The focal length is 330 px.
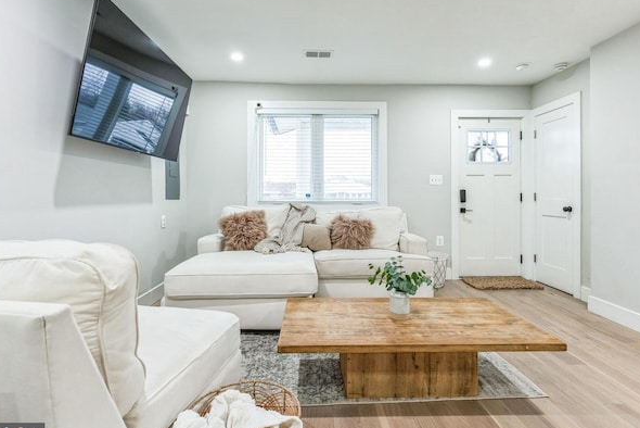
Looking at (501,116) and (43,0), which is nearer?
(43,0)

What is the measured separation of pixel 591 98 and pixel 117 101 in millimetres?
3855

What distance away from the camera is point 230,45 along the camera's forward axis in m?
2.90

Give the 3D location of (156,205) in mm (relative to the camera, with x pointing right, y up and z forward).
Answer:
(-1540, 76, 3062)

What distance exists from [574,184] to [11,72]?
4.46 m

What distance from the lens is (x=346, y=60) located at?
3.19 meters

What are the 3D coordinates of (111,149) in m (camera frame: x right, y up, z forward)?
(-1.52, 0.47, 2.36)

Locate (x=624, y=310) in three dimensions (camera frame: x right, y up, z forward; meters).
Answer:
(2.39, -0.76, 2.59)

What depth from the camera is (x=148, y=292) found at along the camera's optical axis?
288cm

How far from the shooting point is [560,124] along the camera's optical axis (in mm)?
3521

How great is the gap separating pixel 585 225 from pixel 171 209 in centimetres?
415

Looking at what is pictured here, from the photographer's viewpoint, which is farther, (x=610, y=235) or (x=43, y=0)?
(x=610, y=235)

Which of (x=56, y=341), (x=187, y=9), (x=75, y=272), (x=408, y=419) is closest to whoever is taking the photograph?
(x=56, y=341)

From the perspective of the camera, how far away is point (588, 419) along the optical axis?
1.46m

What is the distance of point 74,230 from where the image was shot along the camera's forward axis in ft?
6.55

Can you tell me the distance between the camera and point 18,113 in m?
1.63

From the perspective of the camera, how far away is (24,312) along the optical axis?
525 millimetres

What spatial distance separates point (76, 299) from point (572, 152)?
417cm

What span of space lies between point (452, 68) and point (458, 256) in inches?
83.3

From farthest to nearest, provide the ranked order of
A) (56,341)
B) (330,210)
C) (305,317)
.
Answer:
(330,210) → (305,317) → (56,341)

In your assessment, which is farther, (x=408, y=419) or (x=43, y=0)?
(x=43, y=0)

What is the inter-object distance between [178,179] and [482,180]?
11.7 ft

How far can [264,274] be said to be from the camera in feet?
7.81
